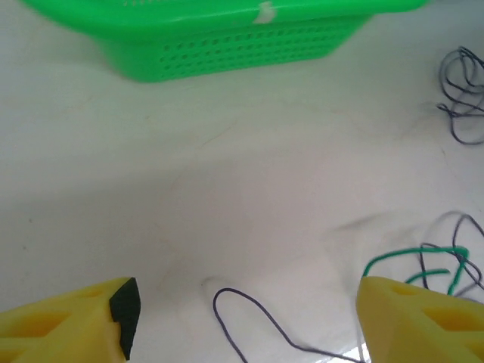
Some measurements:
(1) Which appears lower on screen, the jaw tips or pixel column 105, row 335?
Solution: In the 2D image, pixel column 105, row 335 appears lower than the jaw tips.
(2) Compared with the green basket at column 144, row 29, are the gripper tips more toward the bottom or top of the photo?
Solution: The gripper tips are nearer the bottom of the photo than the green basket at column 144, row 29.
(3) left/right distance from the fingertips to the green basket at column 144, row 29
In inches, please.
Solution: 1.8 inches left, roughly.
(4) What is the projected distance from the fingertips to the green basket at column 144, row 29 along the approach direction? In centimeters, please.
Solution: Around 7.4 centimeters to go.
